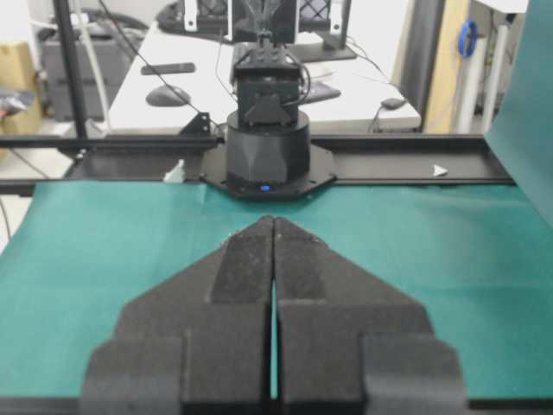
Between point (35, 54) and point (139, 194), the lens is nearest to point (139, 194).
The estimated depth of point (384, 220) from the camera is 74 centimetres.
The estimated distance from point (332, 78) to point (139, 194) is 67 centimetres.
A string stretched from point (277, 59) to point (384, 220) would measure 25 centimetres.
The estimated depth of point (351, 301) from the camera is 10 centimetres.
